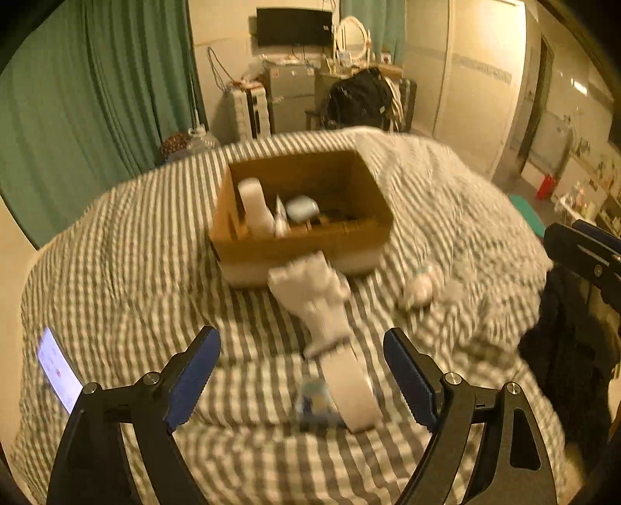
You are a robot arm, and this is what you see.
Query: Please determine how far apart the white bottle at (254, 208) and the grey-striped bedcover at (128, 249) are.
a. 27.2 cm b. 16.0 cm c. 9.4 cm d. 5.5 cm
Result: a. 27.2 cm
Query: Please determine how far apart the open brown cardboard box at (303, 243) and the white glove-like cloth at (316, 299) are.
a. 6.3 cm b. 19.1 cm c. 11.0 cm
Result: a. 6.3 cm
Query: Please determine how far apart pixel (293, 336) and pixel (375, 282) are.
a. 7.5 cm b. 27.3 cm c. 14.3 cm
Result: c. 14.3 cm
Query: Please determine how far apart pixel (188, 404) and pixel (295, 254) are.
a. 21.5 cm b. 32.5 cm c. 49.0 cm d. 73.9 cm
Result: a. 21.5 cm
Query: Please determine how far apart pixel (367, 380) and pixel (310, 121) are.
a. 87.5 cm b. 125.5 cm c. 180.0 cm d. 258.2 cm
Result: c. 180.0 cm
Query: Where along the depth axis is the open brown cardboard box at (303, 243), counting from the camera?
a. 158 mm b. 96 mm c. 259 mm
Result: c. 259 mm
